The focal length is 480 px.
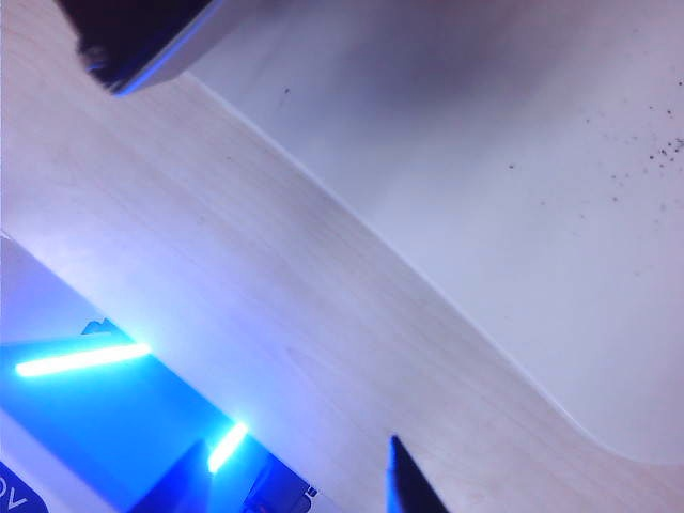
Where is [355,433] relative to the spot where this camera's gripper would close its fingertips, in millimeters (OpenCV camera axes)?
(13, 71, 199)

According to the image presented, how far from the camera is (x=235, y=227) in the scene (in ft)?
0.996

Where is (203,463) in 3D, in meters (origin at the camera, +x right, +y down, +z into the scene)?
(-0.027, 0.039, 0.092)

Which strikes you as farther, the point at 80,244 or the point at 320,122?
the point at 80,244

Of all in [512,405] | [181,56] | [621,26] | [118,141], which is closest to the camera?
[181,56]

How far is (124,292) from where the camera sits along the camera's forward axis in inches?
12.39

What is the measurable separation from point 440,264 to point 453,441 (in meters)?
0.121

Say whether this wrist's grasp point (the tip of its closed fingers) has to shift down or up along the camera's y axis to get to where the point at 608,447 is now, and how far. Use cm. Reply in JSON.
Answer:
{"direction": "down", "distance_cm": 4.9}

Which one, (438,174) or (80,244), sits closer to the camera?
(438,174)

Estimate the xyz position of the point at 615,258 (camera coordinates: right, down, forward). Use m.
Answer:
(0.118, 0.001, 0.216)

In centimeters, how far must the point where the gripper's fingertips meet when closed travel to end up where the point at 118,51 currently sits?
12.8

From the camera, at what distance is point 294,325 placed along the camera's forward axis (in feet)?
0.981

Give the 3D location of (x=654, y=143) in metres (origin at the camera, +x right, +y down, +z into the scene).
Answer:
(0.134, -0.049, 0.214)

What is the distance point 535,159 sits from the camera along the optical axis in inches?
8.71

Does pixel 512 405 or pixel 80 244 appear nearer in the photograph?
pixel 512 405

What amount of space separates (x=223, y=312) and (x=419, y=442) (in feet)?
0.469

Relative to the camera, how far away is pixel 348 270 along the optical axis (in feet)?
0.962

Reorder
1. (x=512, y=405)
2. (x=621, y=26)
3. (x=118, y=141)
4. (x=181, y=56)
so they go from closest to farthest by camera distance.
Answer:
1. (x=181, y=56)
2. (x=621, y=26)
3. (x=512, y=405)
4. (x=118, y=141)

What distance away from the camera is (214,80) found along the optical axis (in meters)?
0.244

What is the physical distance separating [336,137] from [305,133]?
0.016 m

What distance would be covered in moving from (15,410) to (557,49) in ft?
1.271

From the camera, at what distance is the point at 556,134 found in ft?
0.721

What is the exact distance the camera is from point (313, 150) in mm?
237

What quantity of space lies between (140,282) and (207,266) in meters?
0.046

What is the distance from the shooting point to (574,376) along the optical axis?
0.220 meters

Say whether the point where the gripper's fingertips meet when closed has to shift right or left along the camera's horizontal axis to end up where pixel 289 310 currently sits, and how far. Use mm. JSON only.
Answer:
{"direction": "left", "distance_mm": 28}

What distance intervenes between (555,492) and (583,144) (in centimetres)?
19.4
